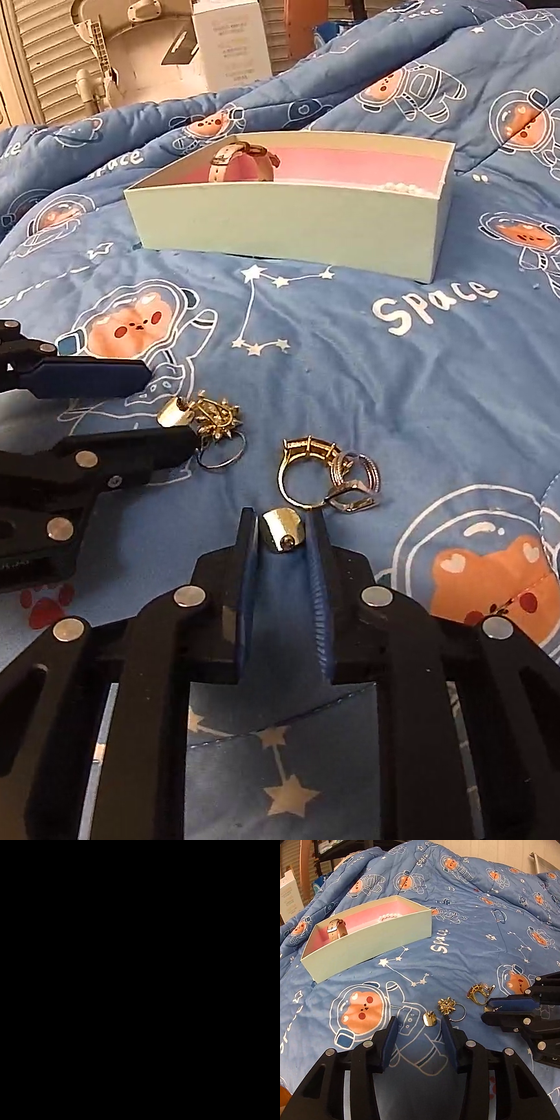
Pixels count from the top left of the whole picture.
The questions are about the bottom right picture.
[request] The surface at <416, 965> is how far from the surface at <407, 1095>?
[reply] 140 millimeters
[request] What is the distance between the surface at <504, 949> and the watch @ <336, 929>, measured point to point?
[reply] 278 millimeters
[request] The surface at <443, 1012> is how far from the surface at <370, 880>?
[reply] 380 millimeters
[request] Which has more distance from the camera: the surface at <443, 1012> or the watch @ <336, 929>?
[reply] The watch @ <336, 929>
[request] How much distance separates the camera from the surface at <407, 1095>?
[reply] 69 millimeters
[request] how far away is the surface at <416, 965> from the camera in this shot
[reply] 164 millimeters
